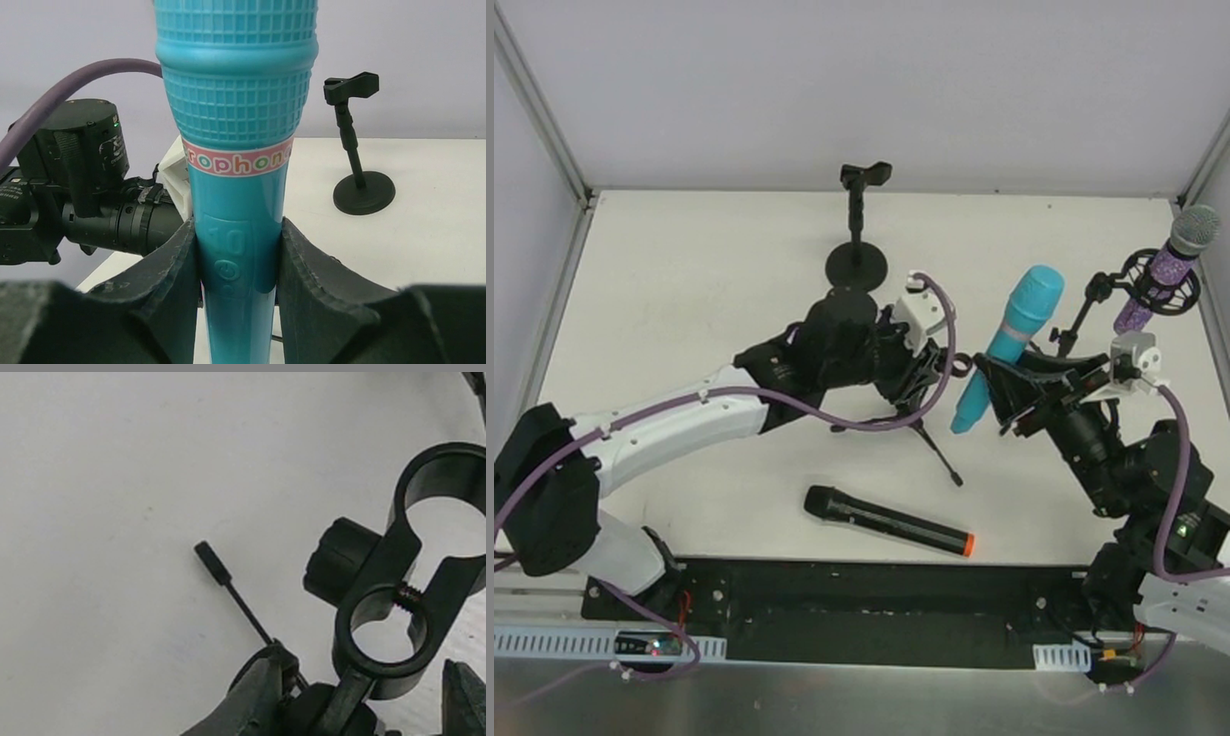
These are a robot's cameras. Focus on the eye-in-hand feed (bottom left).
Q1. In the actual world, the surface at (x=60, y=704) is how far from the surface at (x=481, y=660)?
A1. The direct distance between the surface at (x=60, y=704) and the surface at (x=481, y=660) works out to 20.2 centimetres.

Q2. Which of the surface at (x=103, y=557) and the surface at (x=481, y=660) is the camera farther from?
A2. Between the surface at (x=103, y=557) and the surface at (x=481, y=660), the greater distance from the camera belongs to the surface at (x=103, y=557).

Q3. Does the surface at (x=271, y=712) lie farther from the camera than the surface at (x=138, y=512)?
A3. no

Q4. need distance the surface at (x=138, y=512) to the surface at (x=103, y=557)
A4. As the crow flies, the surface at (x=138, y=512) to the surface at (x=103, y=557) is 2.8 centimetres.

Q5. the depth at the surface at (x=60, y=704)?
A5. In camera coordinates, the surface at (x=60, y=704) has a depth of 34.0 centimetres.

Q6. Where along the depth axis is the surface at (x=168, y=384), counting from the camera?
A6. In this image, the depth of the surface at (x=168, y=384) is roughly 38.0 centimetres.

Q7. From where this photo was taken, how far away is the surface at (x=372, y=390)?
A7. Seen from the camera, the surface at (x=372, y=390) lies at a depth of 35.9 centimetres.

